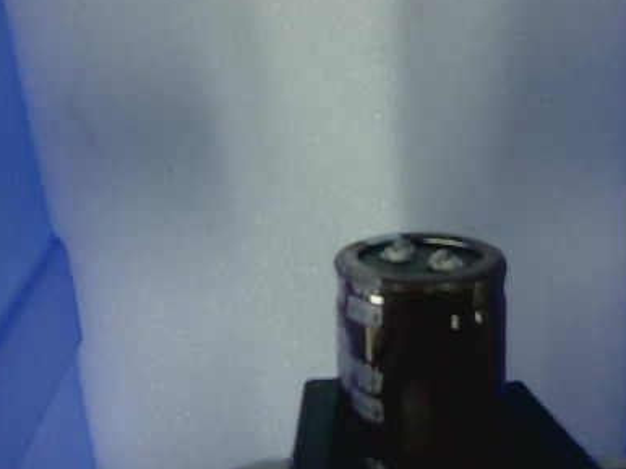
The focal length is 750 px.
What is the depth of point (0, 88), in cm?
20.3
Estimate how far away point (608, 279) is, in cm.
25.5
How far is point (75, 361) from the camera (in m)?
0.24
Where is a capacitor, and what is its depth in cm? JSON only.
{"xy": [420, 301], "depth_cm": 12.4}
